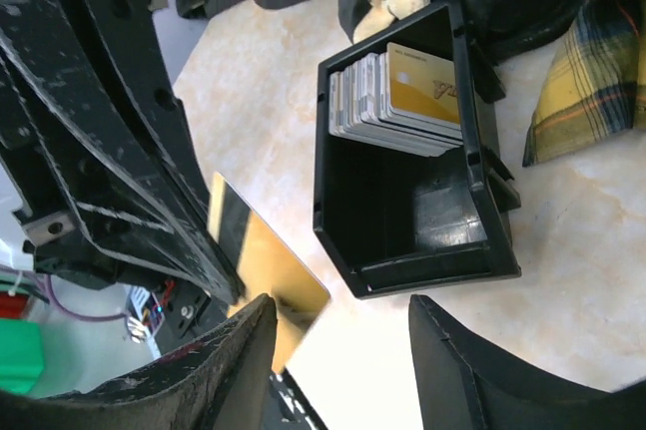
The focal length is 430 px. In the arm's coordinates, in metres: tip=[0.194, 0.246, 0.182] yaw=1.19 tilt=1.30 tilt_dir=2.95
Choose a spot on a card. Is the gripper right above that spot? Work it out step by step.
Card: pixel (266, 261)
Going straight down, the gripper lands at: (344, 301)
Gap right in the picture ≈ -0.017 m
Gap up in the picture ≈ 0.012 m
Picture right, in the arm's axes = (cos(yaw), sin(yaw)) = (cos(1.19), sin(1.19)) = (0.372, 0.928)
Picture up, in the arm's axes = (-sin(yaw), cos(yaw)) = (-0.928, 0.372)
Move = gap right * picture right + gap up * picture up = -0.017 * (0.372, 0.928) + 0.012 * (-0.928, 0.372) = (-0.017, -0.011) m
Goal = tip + move = (0.194, 0.246) + (-0.017, -0.011) = (0.177, 0.235) m
Distance to move = sqrt((-0.017)^2 + (-0.011)^2) = 0.02025 m
Lined up (within 0.02 m)? 0.02025 >= 0.02, so no
